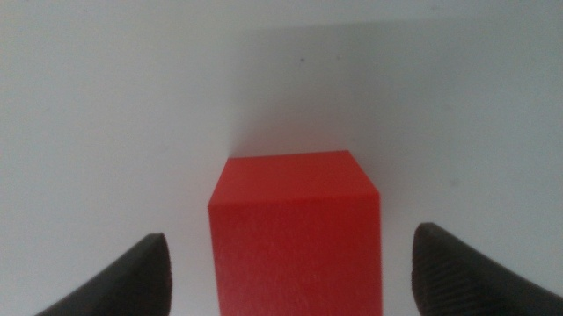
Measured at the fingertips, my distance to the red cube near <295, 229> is 15 millimeters.
